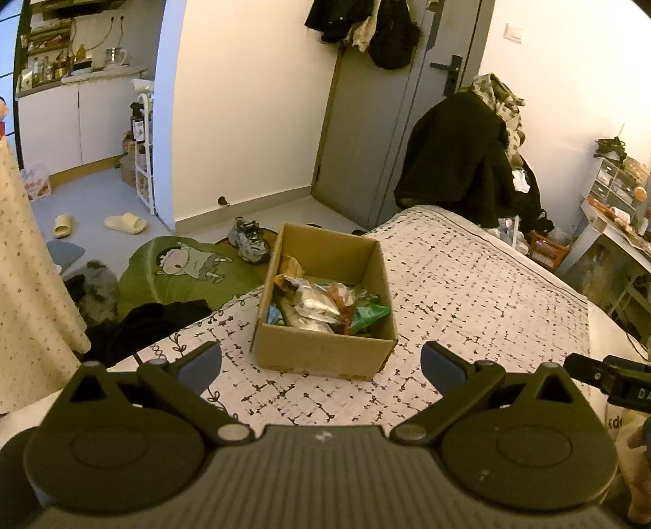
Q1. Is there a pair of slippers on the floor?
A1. Yes, there is.

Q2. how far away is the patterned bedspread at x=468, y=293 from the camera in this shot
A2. 539 millimeters

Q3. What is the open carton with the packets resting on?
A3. A bed with a patterned cover.

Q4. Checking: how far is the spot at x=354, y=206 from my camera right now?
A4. 1640 millimeters

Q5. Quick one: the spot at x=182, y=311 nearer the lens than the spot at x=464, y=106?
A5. no

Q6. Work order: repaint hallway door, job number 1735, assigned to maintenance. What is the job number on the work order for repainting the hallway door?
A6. The job number is 1735.

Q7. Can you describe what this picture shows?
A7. A black gripper faces an open cardboard box of packaged items on a bed, in a cluttered room with a grey door, hanging clothes and a kitchen area behind.

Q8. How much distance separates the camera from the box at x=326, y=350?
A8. 315 millimeters

